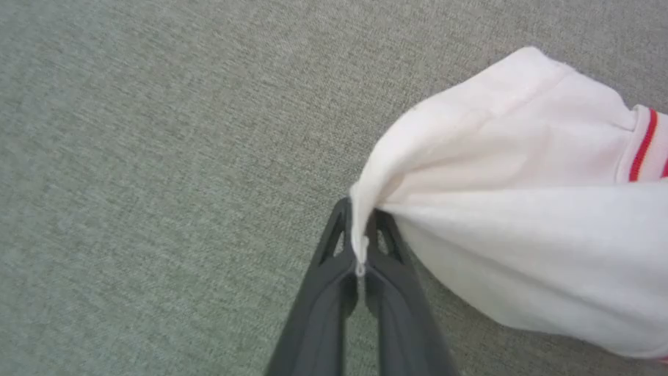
The camera's distance to point (189, 278) comes out to 0.127 m.
Seen from the camera, point (15, 153) lies further off than point (391, 302) by about 0.069 m.
Along the camera's viewing axis, point (398, 73) is 0.146 m out.
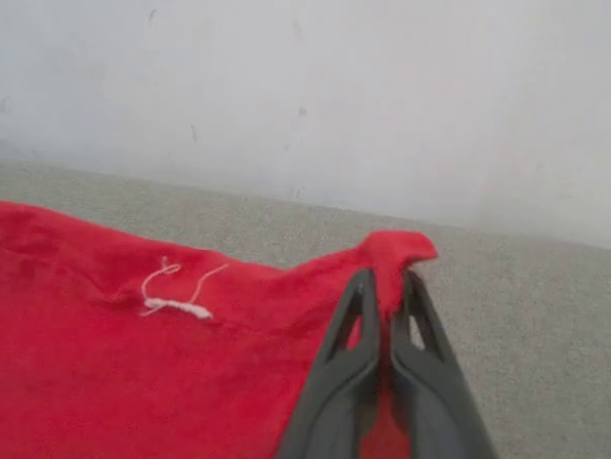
The camera's distance to point (377, 164) comes out to 0.573 m.
Seen from the camera, point (26, 64) lies further off than point (573, 382) by about 0.265 m.
Along the camera's viewing axis, point (572, 425) is 0.305 m out.
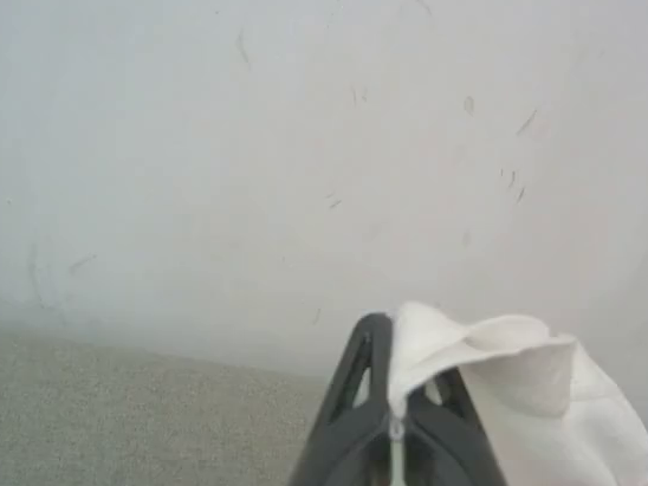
The camera's distance to point (336, 133) comes out to 0.527 m.
Seen from the camera, point (148, 296) lies further off than point (94, 34) by about 0.122 m.
Along the camera's viewing axis, point (293, 400) is 0.467 m out.
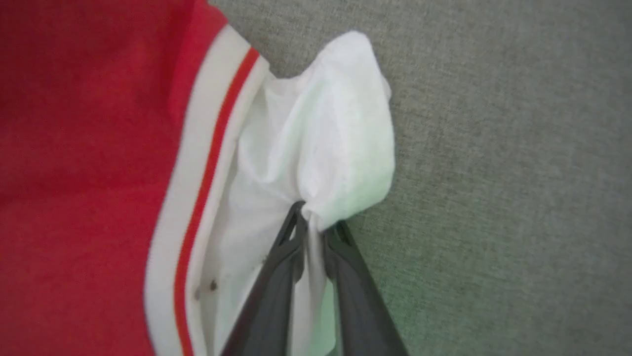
The camera's distance to point (558, 80) comes out to 0.105 m.
Along the camera's viewing axis, point (481, 324) is 0.099 m out.
